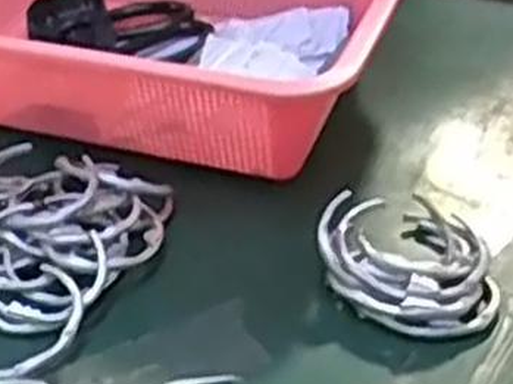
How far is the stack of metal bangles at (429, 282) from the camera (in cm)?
48.6
